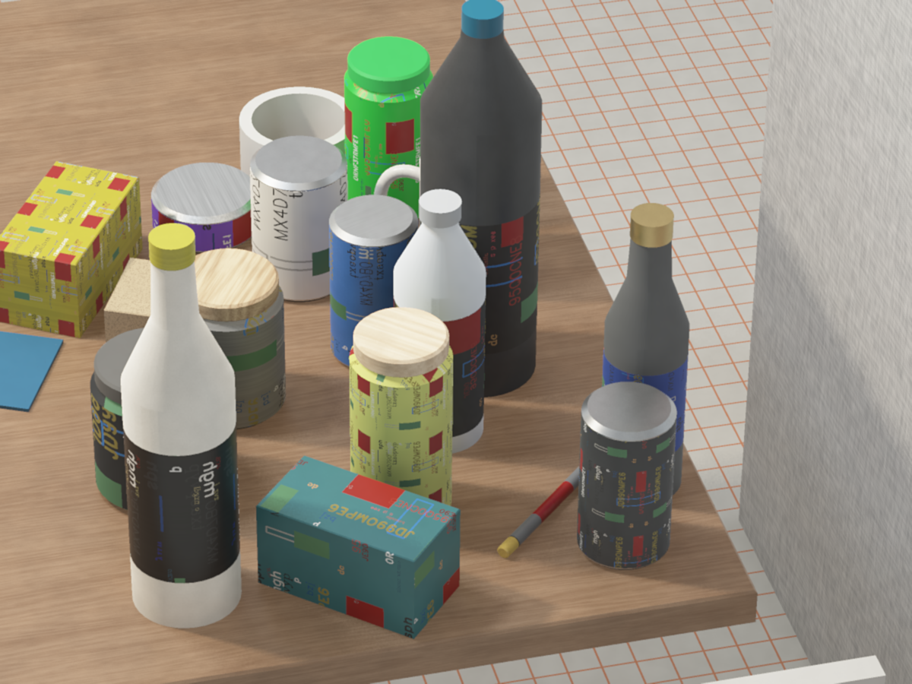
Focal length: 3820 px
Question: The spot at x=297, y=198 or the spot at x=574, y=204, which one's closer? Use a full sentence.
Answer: When the spot at x=574, y=204 and the spot at x=297, y=198 are compared by distance to the camera, the closer is the spot at x=297, y=198.

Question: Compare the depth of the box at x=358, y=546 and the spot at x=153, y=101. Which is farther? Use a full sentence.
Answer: Seen from the camera, of the box at x=358, y=546 and the spot at x=153, y=101 the further one is the spot at x=153, y=101.

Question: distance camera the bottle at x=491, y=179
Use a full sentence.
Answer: The bottle at x=491, y=179 sits 9.0 ft from the camera.

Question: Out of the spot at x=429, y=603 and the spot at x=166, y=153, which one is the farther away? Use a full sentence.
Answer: Between the spot at x=429, y=603 and the spot at x=166, y=153, the one lying at greater depth is the spot at x=166, y=153.

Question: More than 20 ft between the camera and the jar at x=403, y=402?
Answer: no

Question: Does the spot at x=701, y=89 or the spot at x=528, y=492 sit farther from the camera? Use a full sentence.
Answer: Measured from the camera, the farther of the spot at x=701, y=89 and the spot at x=528, y=492 is the spot at x=701, y=89.

